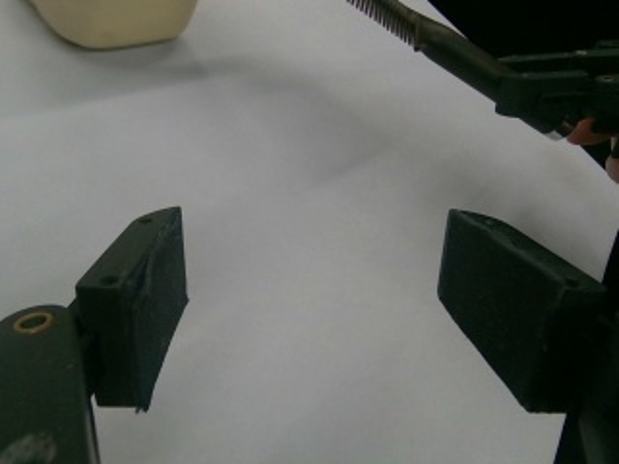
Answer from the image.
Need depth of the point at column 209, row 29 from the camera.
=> about 27.5 centimeters
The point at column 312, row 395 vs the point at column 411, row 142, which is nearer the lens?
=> the point at column 312, row 395
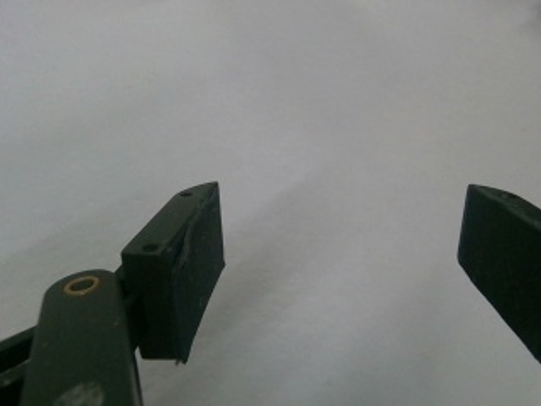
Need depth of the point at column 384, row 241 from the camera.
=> about 16.3 centimeters
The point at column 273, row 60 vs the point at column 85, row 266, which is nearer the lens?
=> the point at column 85, row 266
